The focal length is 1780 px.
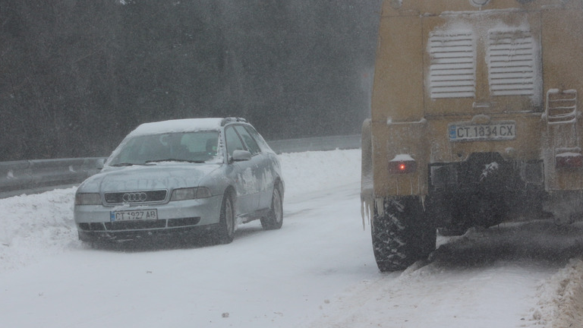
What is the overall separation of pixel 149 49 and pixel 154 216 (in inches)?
2023

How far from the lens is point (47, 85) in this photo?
201 feet

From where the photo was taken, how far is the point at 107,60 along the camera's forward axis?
66710 millimetres

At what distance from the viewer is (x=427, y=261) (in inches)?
660

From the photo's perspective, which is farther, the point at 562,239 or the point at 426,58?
the point at 562,239

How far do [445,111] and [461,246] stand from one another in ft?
14.2

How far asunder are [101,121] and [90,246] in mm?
45580

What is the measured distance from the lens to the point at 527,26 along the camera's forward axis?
14.6 m

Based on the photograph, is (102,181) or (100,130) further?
(100,130)

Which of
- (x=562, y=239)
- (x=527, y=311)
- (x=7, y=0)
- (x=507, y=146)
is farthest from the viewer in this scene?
(x=7, y=0)

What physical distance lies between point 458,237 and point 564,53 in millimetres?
6592

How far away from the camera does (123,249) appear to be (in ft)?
67.2

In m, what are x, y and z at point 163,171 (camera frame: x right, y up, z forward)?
(-1.49, -0.08, 20.77)

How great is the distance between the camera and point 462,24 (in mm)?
14888

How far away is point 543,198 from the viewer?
14685 mm

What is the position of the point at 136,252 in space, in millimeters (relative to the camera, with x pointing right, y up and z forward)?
(-1740, -991, 19934)

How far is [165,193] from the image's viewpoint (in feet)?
65.9

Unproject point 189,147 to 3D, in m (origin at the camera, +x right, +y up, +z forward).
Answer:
(-1.29, 0.21, 22.55)

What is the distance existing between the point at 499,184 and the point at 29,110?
46.6 m

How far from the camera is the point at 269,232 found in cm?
2362

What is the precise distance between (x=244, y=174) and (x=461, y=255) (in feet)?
18.4

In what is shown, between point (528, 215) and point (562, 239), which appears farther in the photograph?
point (562, 239)

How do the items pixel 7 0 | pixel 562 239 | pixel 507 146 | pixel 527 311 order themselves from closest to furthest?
1. pixel 527 311
2. pixel 507 146
3. pixel 562 239
4. pixel 7 0
